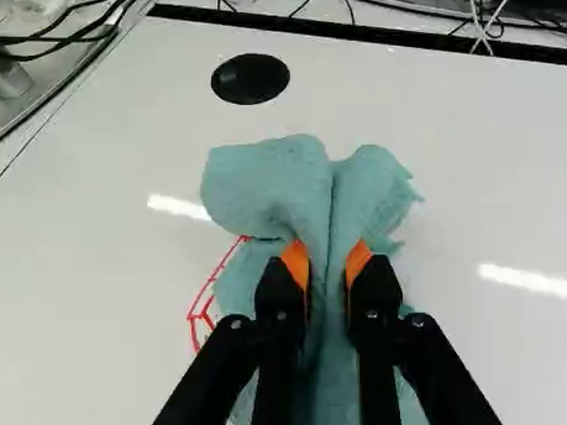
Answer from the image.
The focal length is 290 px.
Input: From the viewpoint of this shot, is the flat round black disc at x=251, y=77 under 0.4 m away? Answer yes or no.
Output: yes
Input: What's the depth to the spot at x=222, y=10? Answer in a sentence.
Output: The range from the camera to the spot at x=222, y=10 is 0.391 m.
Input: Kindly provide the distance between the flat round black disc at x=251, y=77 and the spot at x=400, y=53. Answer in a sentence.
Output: Measured point to point, the flat round black disc at x=251, y=77 and the spot at x=400, y=53 are 0.181 m apart.
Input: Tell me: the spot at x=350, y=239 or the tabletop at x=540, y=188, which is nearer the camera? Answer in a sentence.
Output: Of the spot at x=350, y=239 and the tabletop at x=540, y=188, the lower depth value goes to the spot at x=350, y=239.
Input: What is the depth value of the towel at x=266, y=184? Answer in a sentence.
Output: The estimated depth of the towel at x=266, y=184 from the camera is 0.175 m.
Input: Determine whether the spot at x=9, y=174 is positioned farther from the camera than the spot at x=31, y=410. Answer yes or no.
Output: yes
